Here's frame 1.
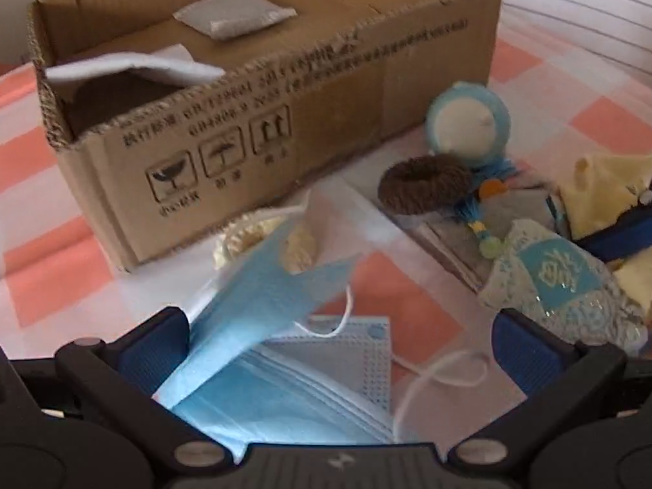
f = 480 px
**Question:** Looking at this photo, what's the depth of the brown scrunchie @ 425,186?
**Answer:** Estimated at 21.8 cm.

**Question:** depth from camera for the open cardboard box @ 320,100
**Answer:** It's 21.3 cm away.

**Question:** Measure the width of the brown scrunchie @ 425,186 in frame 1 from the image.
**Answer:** Close to 4.7 cm.

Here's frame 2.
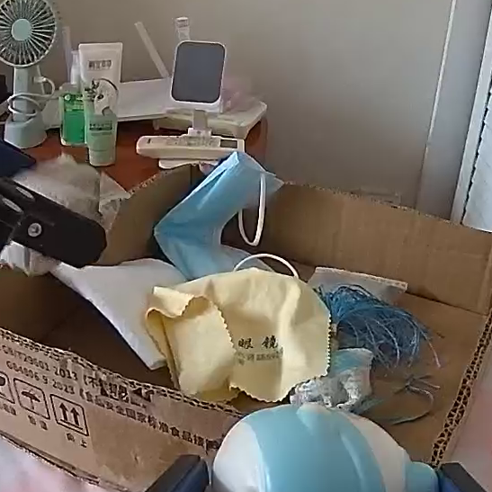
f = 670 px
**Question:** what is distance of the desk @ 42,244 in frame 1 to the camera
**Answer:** I'd say 21.3 cm.

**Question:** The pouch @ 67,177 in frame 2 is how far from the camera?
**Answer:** 24.9 cm, roughly.

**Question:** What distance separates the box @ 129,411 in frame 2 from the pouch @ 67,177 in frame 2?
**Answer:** Around 9.9 cm.

